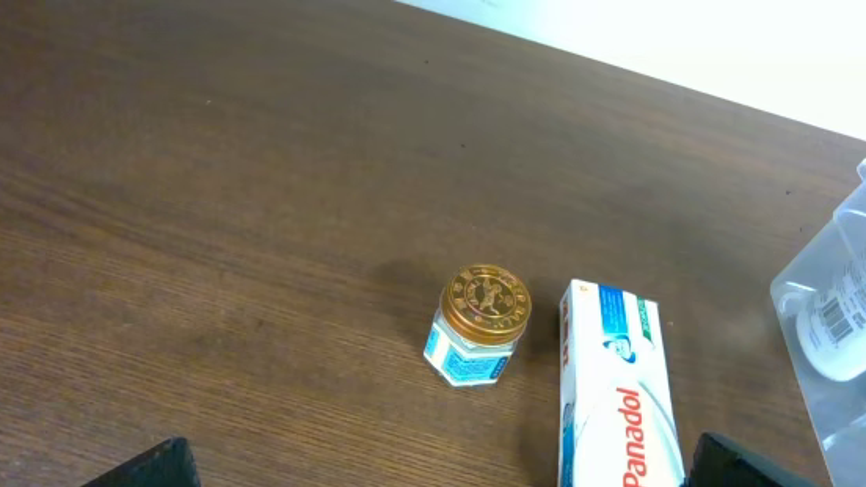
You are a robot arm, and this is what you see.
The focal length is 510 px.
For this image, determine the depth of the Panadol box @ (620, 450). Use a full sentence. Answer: The distance from the camera to the Panadol box @ (620, 450) is 21.7 cm.
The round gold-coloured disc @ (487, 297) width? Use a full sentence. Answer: To grasp the round gold-coloured disc @ (487, 297), the gripper must open about 3.8 cm.
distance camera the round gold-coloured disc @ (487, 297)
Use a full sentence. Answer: From where the picture was taken, the round gold-coloured disc @ (487, 297) is about 22.5 cm away.
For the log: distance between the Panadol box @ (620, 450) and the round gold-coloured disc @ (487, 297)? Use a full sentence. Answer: The direct distance between the Panadol box @ (620, 450) and the round gold-coloured disc @ (487, 297) works out to 8.6 cm.
